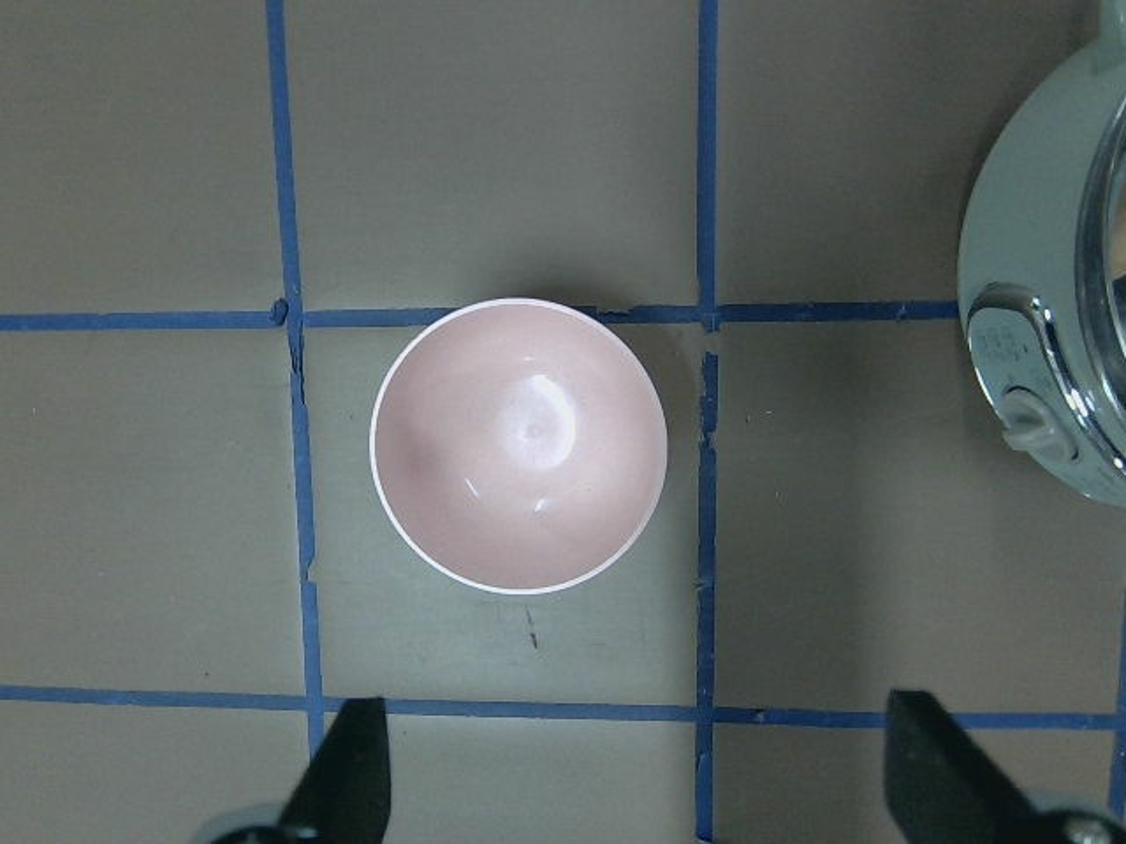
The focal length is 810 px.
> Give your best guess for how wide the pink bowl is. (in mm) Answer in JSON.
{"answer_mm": 149}
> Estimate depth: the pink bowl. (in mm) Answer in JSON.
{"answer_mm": 466}
